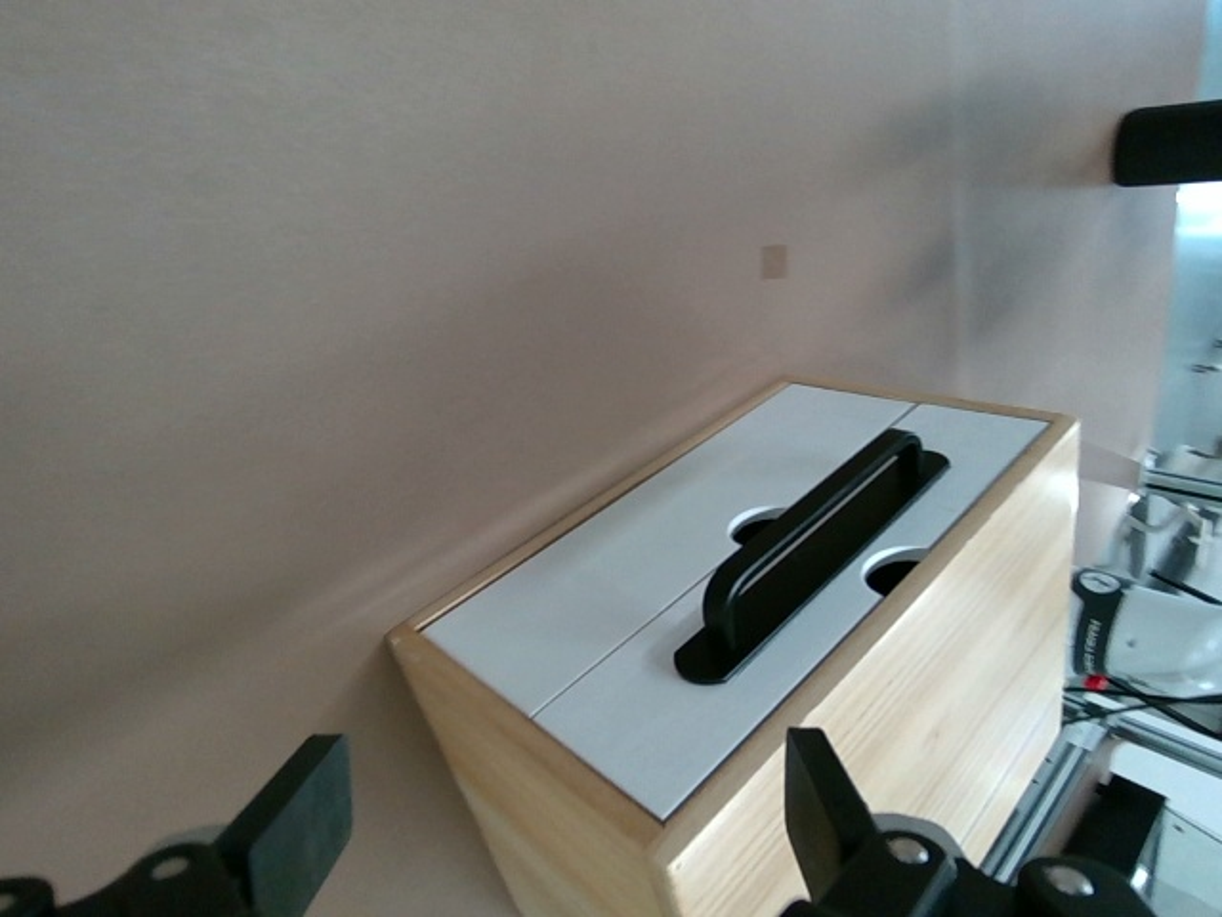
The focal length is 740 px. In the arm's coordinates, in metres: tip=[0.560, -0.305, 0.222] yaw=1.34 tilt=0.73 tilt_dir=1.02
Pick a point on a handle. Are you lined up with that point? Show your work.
Handle: pixel (778, 572)
Where the gripper would land if lowered straight down: (265, 499)
Offset right in the image ≈ 0.173 m
Offset up in the image ≈ -0.038 m
Image right, in the arm's axes = (cos(yaw), sin(yaw)) = (cos(1.34), sin(1.34)) = (0.229, 0.973)
Image up, in the arm's axes = (-sin(yaw), cos(yaw)) = (-0.973, 0.229)
Move = offset right · image right + offset up · image up = 0.173 · (0.229, 0.973) + (-0.038) · (-0.973, 0.229) = (0.077, 0.160) m
Target = tip + move = (0.560, -0.305) + (0.077, 0.160) = (0.637, -0.145) m
Distance to move = √(0.077² + 0.160²) = 0.178 m
Lined up (within 0.02 m)? 0.178 ≥ 0.02, so no
